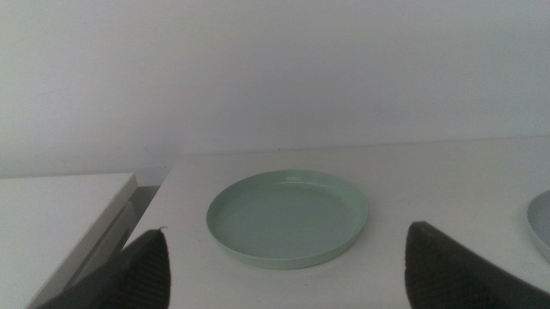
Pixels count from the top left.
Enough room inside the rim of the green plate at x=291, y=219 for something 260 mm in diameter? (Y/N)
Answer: N
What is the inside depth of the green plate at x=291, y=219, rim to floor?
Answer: approx. 15 mm
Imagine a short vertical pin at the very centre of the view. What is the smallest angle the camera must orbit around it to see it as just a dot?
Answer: approx. 66°
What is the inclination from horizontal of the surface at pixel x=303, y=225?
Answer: approx. 1°
